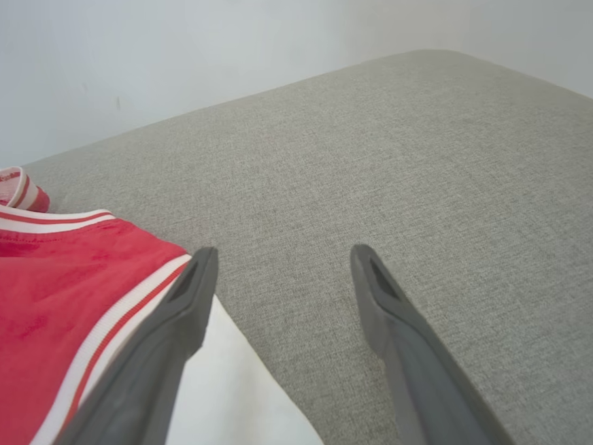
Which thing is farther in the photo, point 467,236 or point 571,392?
point 467,236

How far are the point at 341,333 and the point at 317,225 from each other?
6.8 centimetres

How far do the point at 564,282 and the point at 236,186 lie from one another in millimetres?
190

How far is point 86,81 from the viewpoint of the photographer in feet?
1.70

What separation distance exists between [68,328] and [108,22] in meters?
0.50

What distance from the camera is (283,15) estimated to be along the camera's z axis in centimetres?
52.6

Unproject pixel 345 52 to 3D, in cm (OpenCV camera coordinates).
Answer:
(8.2, -28.1, 57.1)

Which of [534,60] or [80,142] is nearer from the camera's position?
[80,142]

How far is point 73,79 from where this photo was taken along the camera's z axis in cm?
51.2

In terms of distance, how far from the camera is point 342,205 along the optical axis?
0.20 meters

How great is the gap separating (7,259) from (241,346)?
0.14 metres

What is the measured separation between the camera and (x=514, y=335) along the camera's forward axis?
0.13 metres

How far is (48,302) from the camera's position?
16.0 cm

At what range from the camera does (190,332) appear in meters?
0.08

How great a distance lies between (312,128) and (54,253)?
0.20m

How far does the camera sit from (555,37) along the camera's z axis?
625mm

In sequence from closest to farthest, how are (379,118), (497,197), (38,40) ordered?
(497,197)
(379,118)
(38,40)

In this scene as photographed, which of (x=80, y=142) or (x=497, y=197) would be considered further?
(x=80, y=142)

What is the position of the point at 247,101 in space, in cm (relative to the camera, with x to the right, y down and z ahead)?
(-5.5, -13.6, 38.7)

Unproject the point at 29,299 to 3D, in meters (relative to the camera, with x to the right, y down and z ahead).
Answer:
(-0.133, 0.038, 0.160)

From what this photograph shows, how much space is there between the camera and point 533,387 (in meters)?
0.11

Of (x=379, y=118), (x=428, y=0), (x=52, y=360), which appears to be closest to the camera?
(x=52, y=360)

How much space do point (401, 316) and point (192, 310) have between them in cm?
5.2
